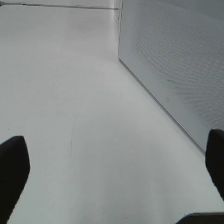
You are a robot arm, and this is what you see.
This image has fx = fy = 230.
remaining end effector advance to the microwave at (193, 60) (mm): 233
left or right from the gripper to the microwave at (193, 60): right
